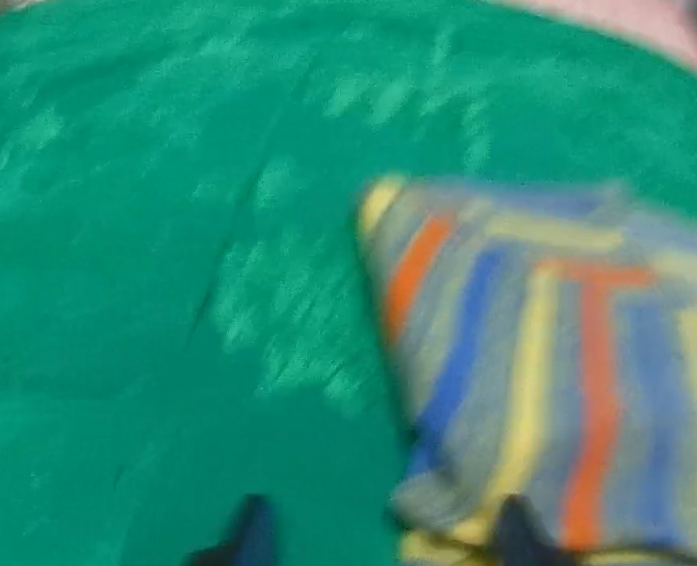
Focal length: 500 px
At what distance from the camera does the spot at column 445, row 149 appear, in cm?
About 27.9cm from the camera.
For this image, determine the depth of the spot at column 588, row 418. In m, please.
Estimated at 0.140m.
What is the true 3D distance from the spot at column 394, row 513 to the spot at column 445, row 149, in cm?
It comes to 21.4cm.
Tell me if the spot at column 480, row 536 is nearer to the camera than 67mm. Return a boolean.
false
